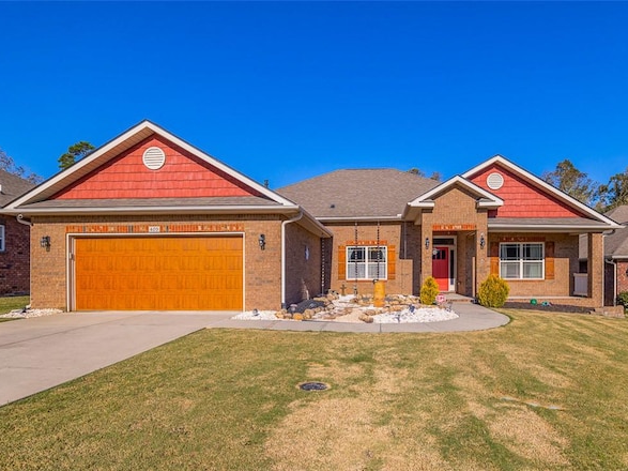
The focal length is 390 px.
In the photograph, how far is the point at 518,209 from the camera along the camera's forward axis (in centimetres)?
1707

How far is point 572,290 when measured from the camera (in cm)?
1728

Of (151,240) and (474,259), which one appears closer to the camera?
(151,240)

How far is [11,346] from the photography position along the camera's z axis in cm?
742

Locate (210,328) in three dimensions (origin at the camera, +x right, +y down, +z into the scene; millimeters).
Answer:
(-2444, 2184, 9279)

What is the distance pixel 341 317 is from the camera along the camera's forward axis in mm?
11352

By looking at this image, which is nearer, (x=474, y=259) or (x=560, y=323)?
(x=560, y=323)

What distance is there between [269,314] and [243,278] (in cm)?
138

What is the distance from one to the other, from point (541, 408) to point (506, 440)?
1.16 m

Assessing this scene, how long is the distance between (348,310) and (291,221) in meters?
3.46

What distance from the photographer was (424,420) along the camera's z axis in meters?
4.16

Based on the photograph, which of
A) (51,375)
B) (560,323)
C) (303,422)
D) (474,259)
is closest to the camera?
(303,422)

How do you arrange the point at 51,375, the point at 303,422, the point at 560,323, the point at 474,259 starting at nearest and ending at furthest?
1. the point at 303,422
2. the point at 51,375
3. the point at 560,323
4. the point at 474,259

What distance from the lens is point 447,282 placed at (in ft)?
59.9

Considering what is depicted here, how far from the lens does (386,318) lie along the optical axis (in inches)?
427

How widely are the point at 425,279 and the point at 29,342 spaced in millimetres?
11460

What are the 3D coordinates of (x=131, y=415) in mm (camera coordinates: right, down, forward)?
(-1949, 1923, 4213)

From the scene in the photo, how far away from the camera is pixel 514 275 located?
1741 cm

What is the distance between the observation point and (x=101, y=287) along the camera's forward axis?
12.2 metres

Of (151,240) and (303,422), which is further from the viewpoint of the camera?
(151,240)

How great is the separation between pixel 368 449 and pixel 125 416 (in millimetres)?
2566

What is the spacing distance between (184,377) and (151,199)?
328 inches

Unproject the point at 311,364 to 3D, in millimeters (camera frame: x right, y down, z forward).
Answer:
(-32, 2063, 6260)
